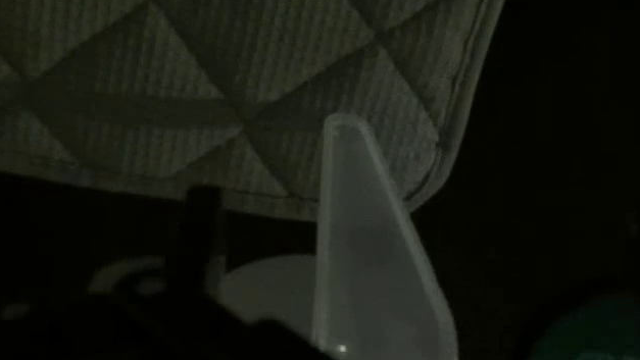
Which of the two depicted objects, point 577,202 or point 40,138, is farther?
point 577,202

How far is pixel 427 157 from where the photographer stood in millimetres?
269

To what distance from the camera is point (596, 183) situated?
0.953ft

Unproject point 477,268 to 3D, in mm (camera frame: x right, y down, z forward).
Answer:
(61, 35, 300)

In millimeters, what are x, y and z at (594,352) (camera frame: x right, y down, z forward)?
(112, 70, 319)

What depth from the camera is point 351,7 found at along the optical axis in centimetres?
24.5

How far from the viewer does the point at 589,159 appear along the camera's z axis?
11.29 inches

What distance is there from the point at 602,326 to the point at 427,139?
11.6 centimetres

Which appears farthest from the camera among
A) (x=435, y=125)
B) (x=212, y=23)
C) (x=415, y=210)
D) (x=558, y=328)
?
(x=558, y=328)

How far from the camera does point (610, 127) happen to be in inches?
11.12

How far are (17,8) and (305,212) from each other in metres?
0.121

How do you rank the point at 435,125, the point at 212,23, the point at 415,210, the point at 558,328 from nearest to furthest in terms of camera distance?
the point at 212,23, the point at 435,125, the point at 415,210, the point at 558,328

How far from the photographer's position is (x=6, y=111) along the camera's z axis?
0.250 meters

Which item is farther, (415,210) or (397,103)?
(415,210)

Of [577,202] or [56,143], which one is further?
[577,202]

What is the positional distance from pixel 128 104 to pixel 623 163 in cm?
18.4

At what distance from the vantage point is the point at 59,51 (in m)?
0.243

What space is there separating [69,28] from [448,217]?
155 millimetres

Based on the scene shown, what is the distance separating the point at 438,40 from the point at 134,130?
0.108m

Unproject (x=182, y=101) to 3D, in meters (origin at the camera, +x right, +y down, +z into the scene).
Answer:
(-0.047, -0.027, 0.252)

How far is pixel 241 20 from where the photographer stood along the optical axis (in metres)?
0.243

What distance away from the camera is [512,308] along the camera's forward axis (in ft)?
1.011
